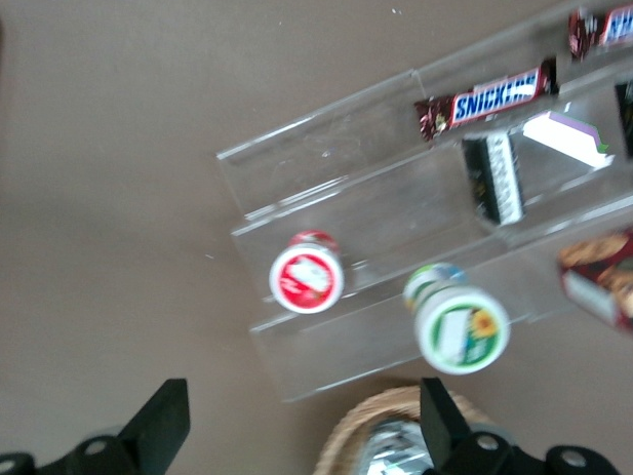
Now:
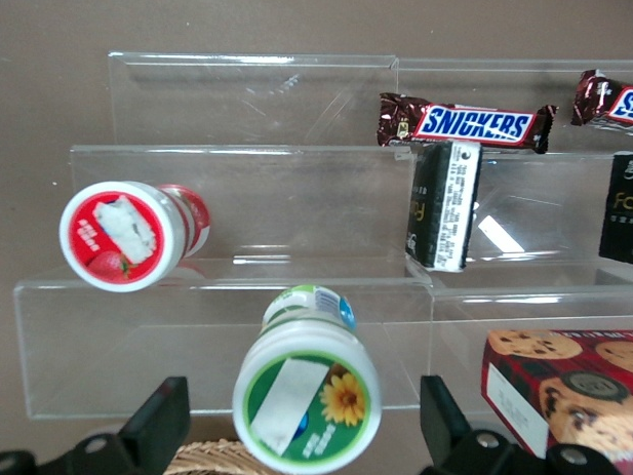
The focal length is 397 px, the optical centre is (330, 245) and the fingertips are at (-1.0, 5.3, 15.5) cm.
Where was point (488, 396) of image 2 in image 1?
[569, 296]
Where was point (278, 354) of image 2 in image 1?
[438, 313]
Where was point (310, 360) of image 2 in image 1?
[456, 310]
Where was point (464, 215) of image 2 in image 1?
[511, 181]
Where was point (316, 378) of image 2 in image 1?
[463, 318]
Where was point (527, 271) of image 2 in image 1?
[576, 192]
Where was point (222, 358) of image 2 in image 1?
[386, 330]
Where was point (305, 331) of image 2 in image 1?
[447, 296]
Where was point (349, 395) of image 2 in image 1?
[484, 321]
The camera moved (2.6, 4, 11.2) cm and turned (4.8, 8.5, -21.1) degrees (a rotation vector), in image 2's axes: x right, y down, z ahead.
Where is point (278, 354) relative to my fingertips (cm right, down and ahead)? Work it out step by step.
Match in image 1: (438, 313)
Lens distortion: small
With the camera's turn undone = (438, 313) rotated by (-4.8, -8.5, 21.1) degrees = (342, 369)
Parallax in x = 342 − 278 = 64 px
Pixels from centre = 342 − 330 = 12 px
Depth = (focal length × move right − pixels from centre × move ahead) ÷ parallax = (397 × 2.6 − 12 × 11.2) ÷ 64 = (1032.2 − 134.4) ÷ 64 = 897.8 ÷ 64 = 14.0 cm
Right of the camera = (x − centre x) × depth ÷ focal length = (278 − 330) × 14.0 ÷ 397 = -1.8 cm
Down from the camera = (y − centre y) × depth ÷ focal length = (354 − 245) × 14.0 ÷ 397 = 3.8 cm
Offset = (right, down, depth) − fingertips = (-1.8, 3.8, 14.0) − (-1.0, 5.3, 15.5) = (-0.8, -1.5, -1.5) cm
Would the fingertips close on that exact spot? maybe
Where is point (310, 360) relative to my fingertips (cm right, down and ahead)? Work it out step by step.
Match in image 1: (456, 310)
Lens distortion: small
With the camera's turn undone = (456, 310) rotated by (-4.8, -8.5, 21.1) degrees = (360, 372)
Parallax in x = 360 − 310 = 50 px
Pixels from centre = 360 − 330 = 30 px
Depth = (focal length × move right − pixels from centre × move ahead) ÷ parallax = (397 × 2.6 − 30 × 11.2) ÷ 50 = (1032.2 − 336) ÷ 50 = 696.2 ÷ 50 = 13.9 cm
Right of the camera = (x − centre x) × depth ÷ focal length = (310 − 330) × 13.9 ÷ 397 = -0.7 cm
Down from the camera = (y − centre y) × depth ÷ focal length = (360 − 245) × 13.9 ÷ 397 = 4.0 cm
Offset = (right, down, depth) − fingertips = (-0.7, 4.0, 13.9) − (-1.0, 5.3, 15.5) = (0.3, -1.3, -1.6) cm
Would the fingertips close on that exact spot? maybe
